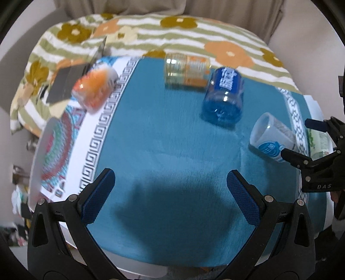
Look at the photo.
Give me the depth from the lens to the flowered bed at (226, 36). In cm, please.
The camera is 66.6 centimeters from the flowered bed at (226, 36).
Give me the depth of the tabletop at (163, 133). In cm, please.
The camera is 21.1 centimeters from the tabletop at (163, 133).
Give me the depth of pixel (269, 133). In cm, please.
The camera is 15.8 centimeters from pixel (269, 133).
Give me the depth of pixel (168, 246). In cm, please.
The camera is 14.1 centimeters from pixel (168, 246).
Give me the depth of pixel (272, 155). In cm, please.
The camera is 17.0 centimeters from pixel (272, 155).
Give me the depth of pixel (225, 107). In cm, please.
The camera is 17.9 centimeters from pixel (225, 107).
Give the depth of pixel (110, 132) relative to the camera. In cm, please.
Somewhere near 20.8 centimeters.
